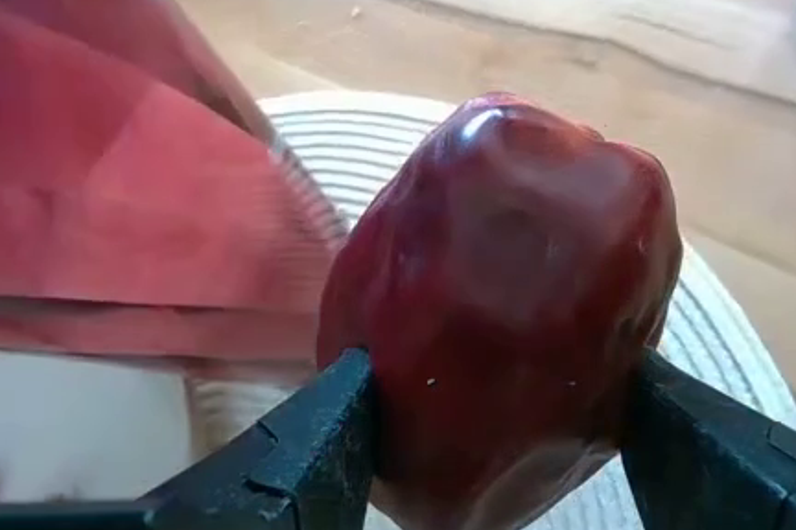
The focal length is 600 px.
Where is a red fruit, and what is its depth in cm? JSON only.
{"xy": [503, 273], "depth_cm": 8.4}
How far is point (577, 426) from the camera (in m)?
0.09
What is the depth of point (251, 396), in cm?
21.5
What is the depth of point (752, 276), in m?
0.18
